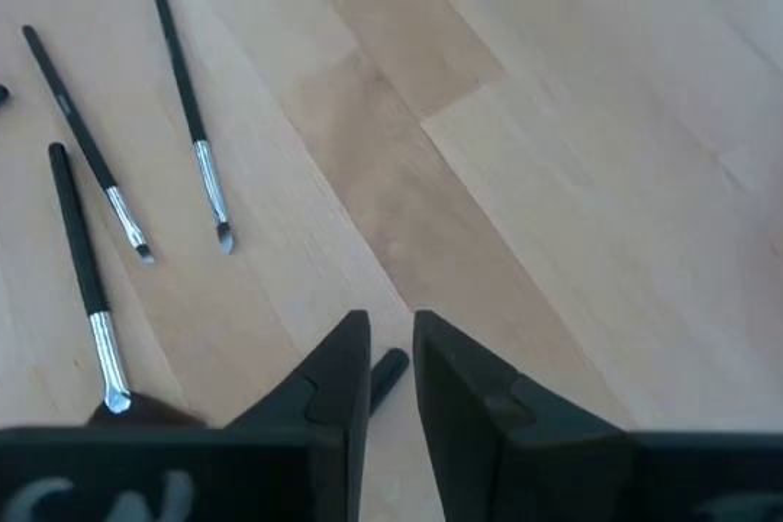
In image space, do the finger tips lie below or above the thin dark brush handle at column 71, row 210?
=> Below.
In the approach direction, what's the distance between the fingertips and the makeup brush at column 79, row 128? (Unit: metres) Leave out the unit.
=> 0.127
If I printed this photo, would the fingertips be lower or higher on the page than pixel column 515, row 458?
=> Higher.
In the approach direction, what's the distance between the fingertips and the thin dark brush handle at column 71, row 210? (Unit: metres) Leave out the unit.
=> 0.102
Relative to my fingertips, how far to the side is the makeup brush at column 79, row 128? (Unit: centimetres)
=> left: 13.6
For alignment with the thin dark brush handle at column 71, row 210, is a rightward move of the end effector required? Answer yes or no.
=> No.
